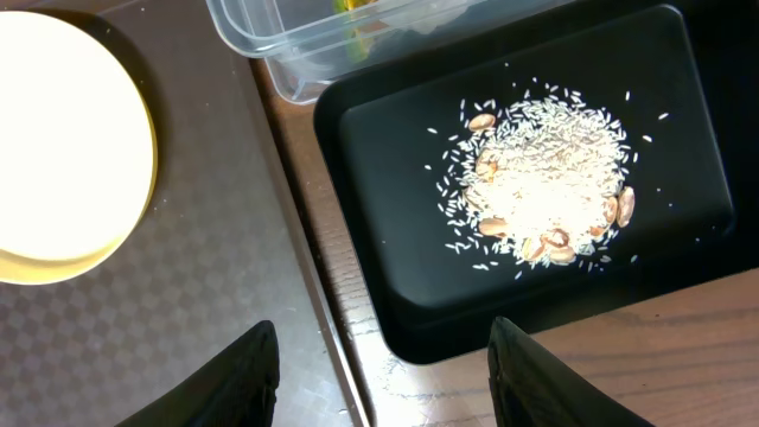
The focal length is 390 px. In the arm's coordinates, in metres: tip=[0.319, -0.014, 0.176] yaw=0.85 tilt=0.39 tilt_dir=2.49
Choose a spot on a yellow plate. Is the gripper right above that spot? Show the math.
Yellow plate: at (77, 135)
Spot straight below the gripper: (384, 251)
Offset right in the picture ≈ -0.223 m
Offset up in the picture ≈ 0.083 m
Picture right, in the arm's axes = (cos(yaw), sin(yaw)) = (cos(0.85), sin(0.85)) = (0.660, 0.751)
Picture up, in the arm's axes = (-sin(yaw), cos(yaw)) = (-0.751, 0.660)
Move = offset right × picture right + offset up × picture up = -0.223 × (0.660, 0.751) + 0.083 × (-0.751, 0.660) = (-0.210, -0.113) m
New position = tip + move = (0.319, -0.014) + (-0.210, -0.113) = (0.109, -0.127) m
Length of the move = √((-0.210)² + (-0.113)²) = 0.238 m
Lined up (within 0.02 m)? 0.238 ≥ 0.02, so no
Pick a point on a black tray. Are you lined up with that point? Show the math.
Black tray: at (601, 49)
Spot straight below the gripper: (384, 251)
Offset right in the picture ≈ 0.150 m
Offset up in the picture ≈ 0.141 m
Picture right, in the arm's axes = (cos(yaw), sin(yaw)) = (cos(0.85), sin(0.85)) = (0.660, 0.751)
Picture up, in the arm's axes = (-sin(yaw), cos(yaw)) = (-0.751, 0.660)
Move = offset right × picture right + offset up × picture up = 0.150 × (0.660, 0.751) + 0.141 × (-0.751, 0.660) = (-0.007, 0.206) m
New position = tip + move = (0.319, -0.014) + (-0.007, 0.206) = (0.312, 0.192) m
Length of the move = √((-0.007)² + 0.206²) = 0.206 m
Lined up (within 0.02 m)? 0.206 ≥ 0.02, so no
